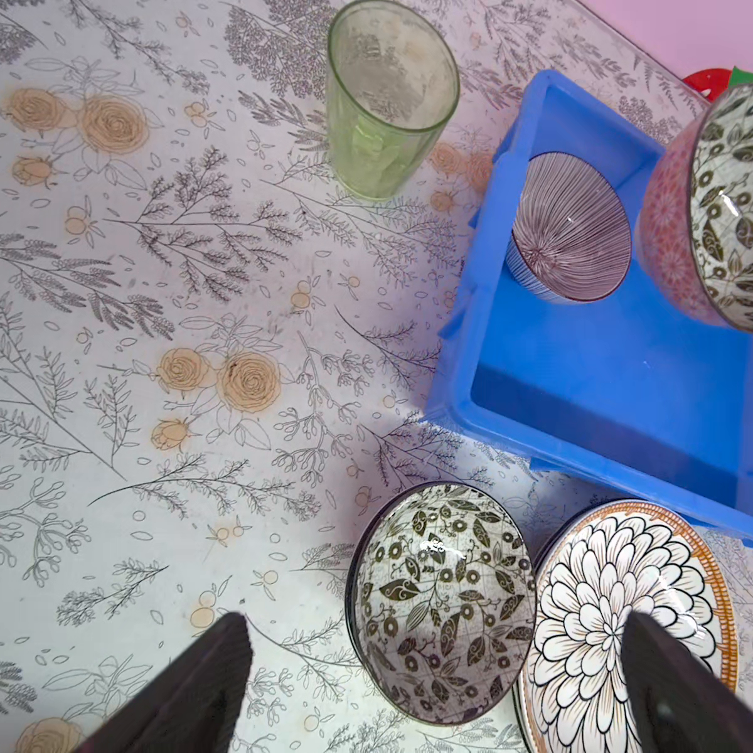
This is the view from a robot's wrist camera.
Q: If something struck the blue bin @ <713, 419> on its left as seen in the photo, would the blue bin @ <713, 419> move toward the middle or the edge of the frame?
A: the edge
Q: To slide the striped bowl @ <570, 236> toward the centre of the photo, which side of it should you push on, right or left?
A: right
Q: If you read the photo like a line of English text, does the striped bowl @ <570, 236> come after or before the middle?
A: after
